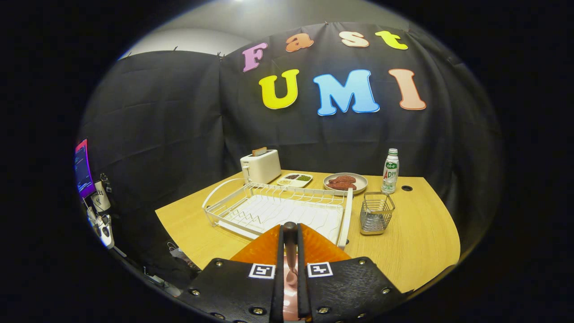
**0.4 m — is pixel (267, 68) closer than that to the camera? Answer yes or no.**
no

**pixel (236, 106) vs pixel (258, 158), which is further away**
pixel (236, 106)

**Please compare pixel (374, 195) and pixel (370, 182) and say which is nearer to the camera.**
pixel (374, 195)

**Depth of pixel (345, 118) from the viewer, in meters?**
0.736 m

**Camera distance of pixel (354, 129), in meters?**
0.728 m

**Could you tell me how far apart pixel (236, 106) and pixel (267, 68) really are, in meters?**
0.419 m

